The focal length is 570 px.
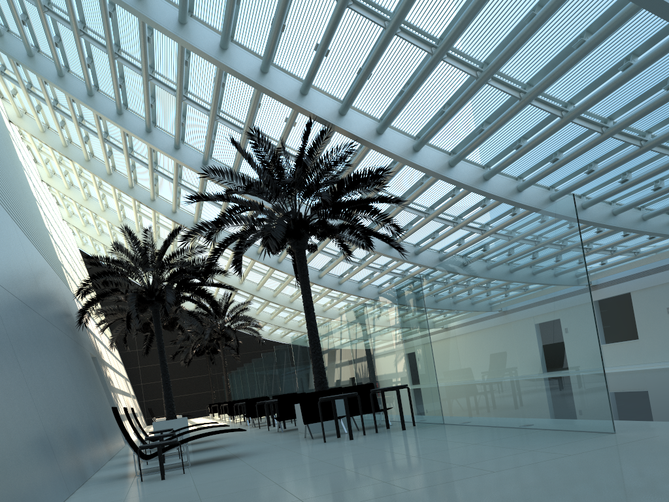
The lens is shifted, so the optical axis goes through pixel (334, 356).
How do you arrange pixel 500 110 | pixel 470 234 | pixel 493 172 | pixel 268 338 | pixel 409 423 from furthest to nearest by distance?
pixel 268 338
pixel 470 234
pixel 493 172
pixel 500 110
pixel 409 423

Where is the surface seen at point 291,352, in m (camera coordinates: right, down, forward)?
(-1.56, -0.16, 20.47)

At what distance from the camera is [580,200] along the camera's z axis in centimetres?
1462

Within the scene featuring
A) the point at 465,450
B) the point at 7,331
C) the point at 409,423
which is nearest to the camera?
the point at 465,450

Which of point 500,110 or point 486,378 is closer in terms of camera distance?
point 486,378

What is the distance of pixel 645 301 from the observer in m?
19.9

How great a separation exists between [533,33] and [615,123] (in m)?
3.34

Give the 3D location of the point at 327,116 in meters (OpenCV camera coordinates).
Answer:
(-0.15, -5.41, 12.83)

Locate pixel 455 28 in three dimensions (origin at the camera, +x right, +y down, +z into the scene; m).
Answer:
(2.04, -5.52, 9.57)

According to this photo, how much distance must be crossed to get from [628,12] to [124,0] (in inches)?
377

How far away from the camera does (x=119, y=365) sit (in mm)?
33906

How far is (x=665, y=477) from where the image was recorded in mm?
3944

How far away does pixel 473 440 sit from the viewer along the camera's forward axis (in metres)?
7.29

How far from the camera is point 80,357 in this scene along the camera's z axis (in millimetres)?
15543

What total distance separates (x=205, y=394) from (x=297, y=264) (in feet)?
99.8

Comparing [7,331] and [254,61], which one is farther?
[254,61]

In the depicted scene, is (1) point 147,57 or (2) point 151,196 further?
(2) point 151,196

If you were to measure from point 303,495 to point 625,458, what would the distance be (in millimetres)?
2811

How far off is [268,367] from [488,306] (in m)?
16.1

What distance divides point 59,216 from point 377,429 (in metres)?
27.8

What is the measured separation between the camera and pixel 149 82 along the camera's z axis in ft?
49.3

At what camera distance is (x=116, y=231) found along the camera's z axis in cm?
3182

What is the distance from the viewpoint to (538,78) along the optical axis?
10637 millimetres
